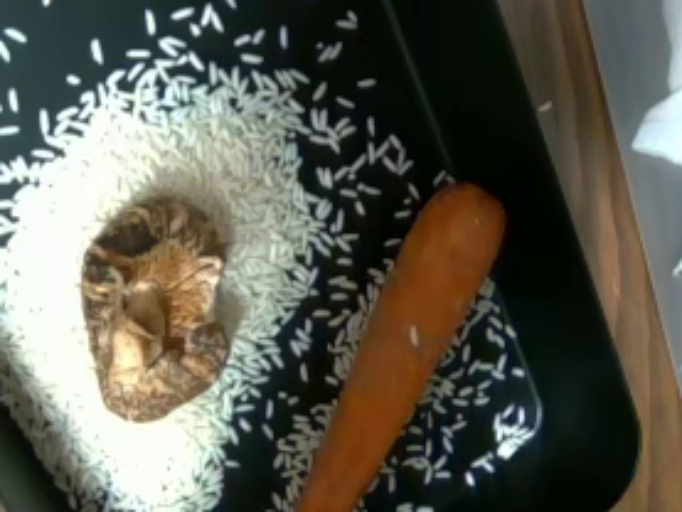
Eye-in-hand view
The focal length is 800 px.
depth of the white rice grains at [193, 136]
244 mm
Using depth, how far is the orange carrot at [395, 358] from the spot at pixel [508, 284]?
61 mm
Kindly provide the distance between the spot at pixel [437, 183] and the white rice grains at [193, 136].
88 mm
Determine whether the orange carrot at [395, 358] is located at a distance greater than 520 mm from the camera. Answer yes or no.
no
